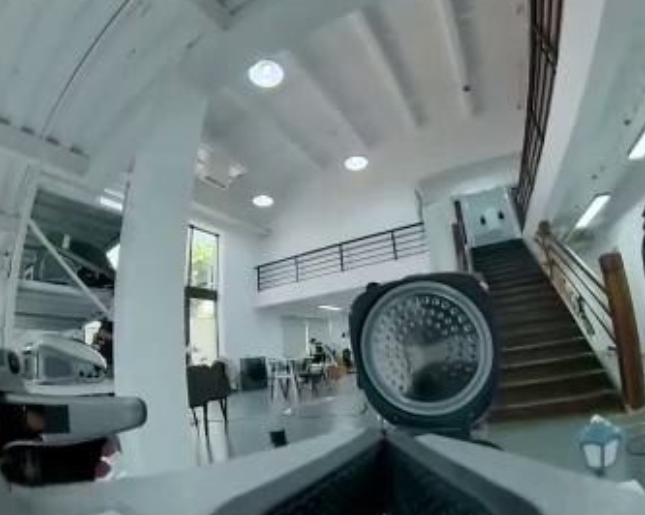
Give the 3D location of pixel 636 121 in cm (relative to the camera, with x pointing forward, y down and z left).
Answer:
(172.0, -147.5, -296.0)

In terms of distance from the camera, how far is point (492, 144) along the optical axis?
6057 mm

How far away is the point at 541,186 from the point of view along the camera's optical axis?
3265 millimetres

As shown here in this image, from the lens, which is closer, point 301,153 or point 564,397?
point 564,397

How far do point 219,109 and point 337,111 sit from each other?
8.419 ft

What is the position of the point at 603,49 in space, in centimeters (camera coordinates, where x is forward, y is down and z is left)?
(107.7, -137.0, -162.3)

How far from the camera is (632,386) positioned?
1289 mm

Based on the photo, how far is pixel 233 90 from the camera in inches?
220.29

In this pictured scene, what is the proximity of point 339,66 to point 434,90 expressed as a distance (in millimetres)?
2282

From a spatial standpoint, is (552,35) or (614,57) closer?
(614,57)

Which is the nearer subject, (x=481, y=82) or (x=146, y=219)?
(x=146, y=219)

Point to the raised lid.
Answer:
(423, 349)

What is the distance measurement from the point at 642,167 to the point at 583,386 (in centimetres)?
284.2

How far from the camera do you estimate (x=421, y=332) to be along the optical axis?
1.537 ft

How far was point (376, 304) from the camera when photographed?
51.1cm

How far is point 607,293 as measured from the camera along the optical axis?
1632 mm

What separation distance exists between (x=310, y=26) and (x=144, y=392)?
6.016 feet

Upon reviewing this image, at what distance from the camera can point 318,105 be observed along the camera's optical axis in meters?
6.300
